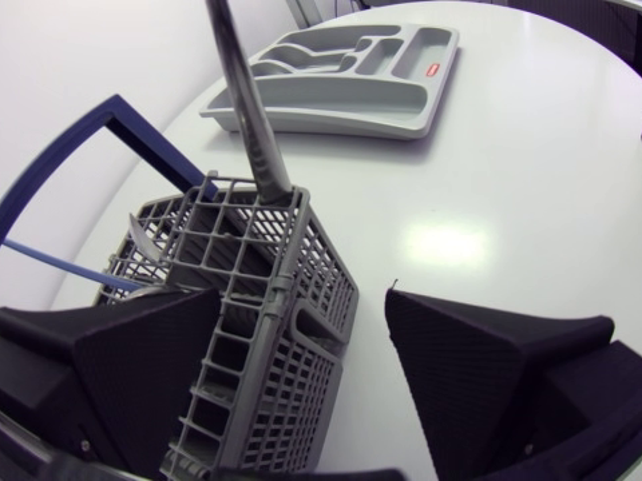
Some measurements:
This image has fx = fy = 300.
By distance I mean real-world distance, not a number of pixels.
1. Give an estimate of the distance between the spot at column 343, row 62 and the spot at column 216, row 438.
Around 46.3 centimeters
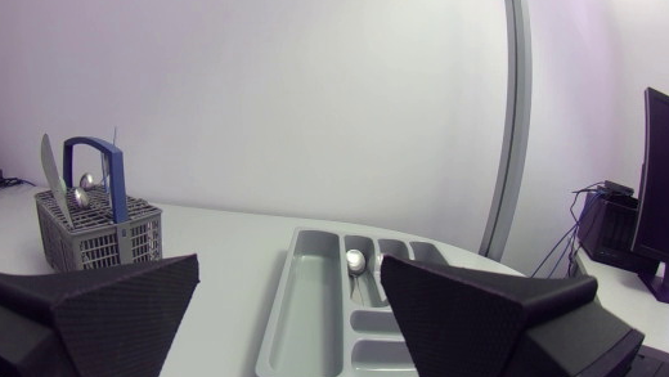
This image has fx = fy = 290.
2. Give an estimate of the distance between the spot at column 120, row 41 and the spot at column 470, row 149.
Around 113.6 centimeters
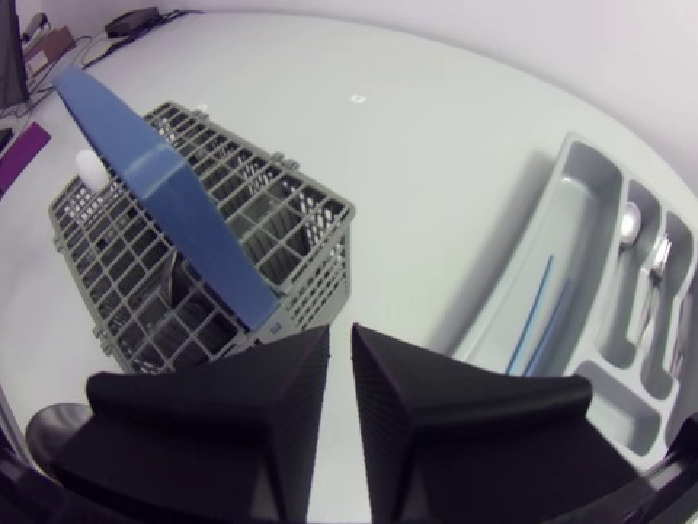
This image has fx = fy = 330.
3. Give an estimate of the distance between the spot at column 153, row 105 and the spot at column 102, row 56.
Around 56.3 centimeters
